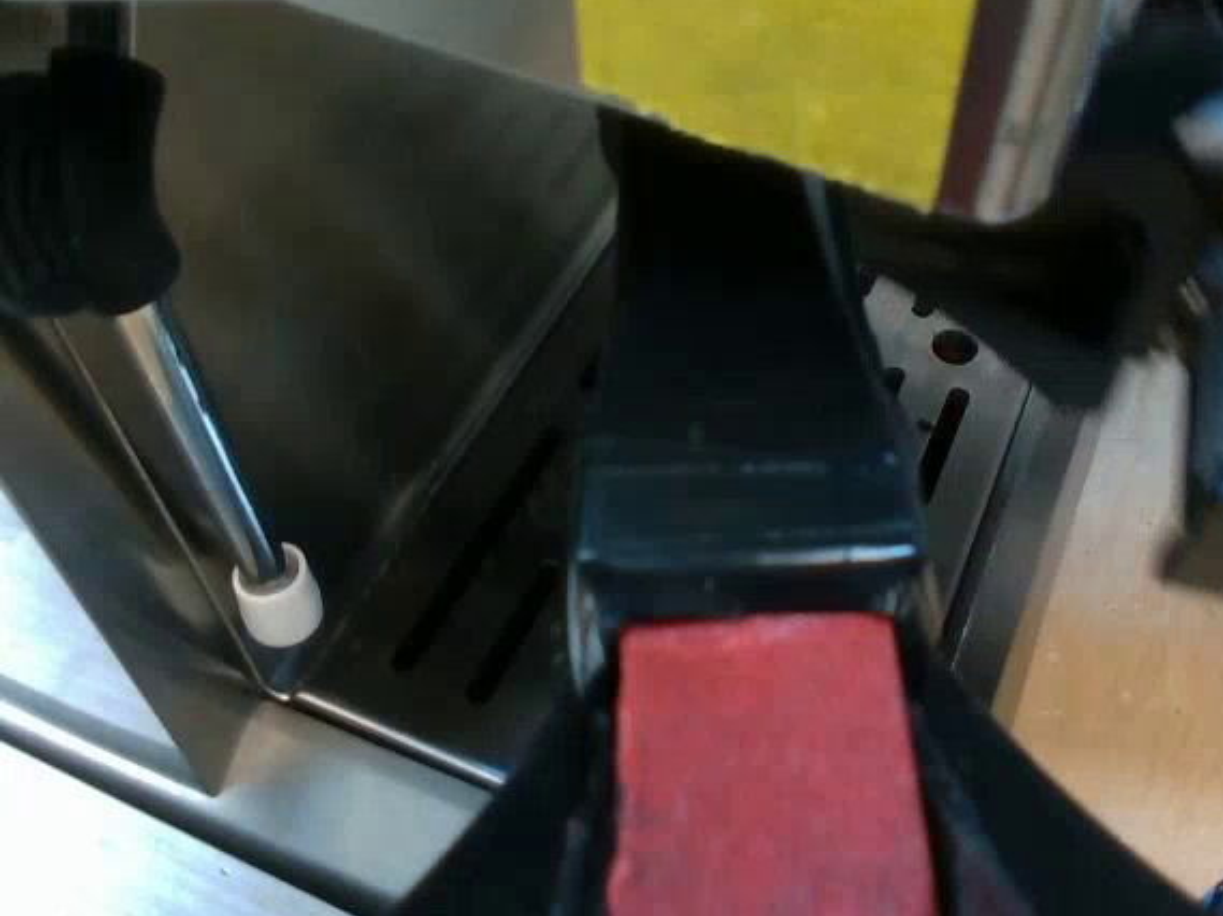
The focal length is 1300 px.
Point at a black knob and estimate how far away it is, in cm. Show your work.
Position in the image: (76, 170)
Endpoints: (90, 50), (90, 310)
Apparent size = 310 - 50 = 260 px
True size ≈ 2.9 cm
Distance from the camera = focal length × true size / apparent size = 1300 × 2.9 / 260 = 14.5 cm
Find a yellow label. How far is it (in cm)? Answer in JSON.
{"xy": [785, 31], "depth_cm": 8.1}
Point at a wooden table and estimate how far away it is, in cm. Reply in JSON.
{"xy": [1161, 697], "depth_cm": 31.9}
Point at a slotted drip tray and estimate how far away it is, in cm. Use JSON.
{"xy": [495, 611], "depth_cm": 25.7}
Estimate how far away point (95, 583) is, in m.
0.192
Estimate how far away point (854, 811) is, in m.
0.081
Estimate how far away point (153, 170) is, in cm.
15.6
